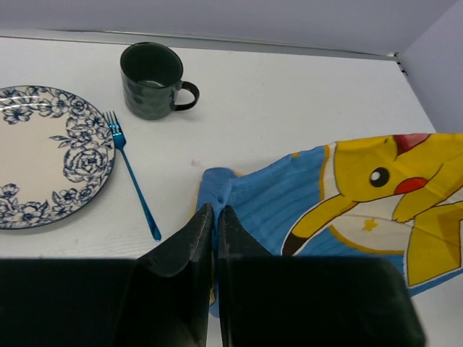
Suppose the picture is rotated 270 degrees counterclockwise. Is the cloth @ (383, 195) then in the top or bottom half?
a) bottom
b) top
a) bottom
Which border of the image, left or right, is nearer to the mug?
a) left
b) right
a) left
